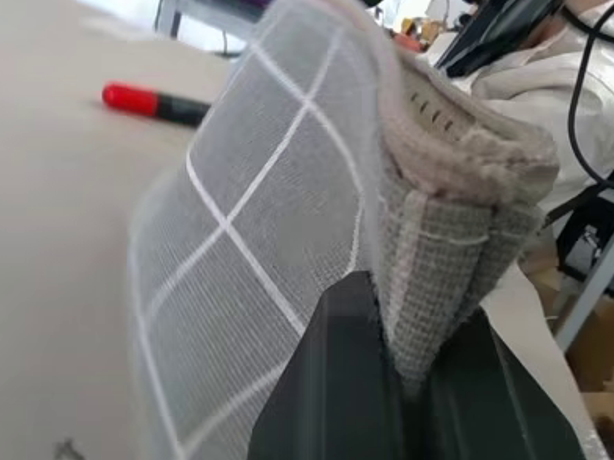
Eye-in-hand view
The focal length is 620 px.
[request] Estimate depth: point column 80, row 420. (in cm) Number only.
[reply] 16.3
[request] Estimate the distance between the camera and point column 519, row 221. (in cm) Number only.
[reply] 6.4
[request] I'd like the distance from the camera to point column 456, row 280. (in cm) Number only.
[reply] 6.5
[request] Would you say point column 33, row 263 sits under 50cm away from the camera? Answer yes or no.
[reply] yes
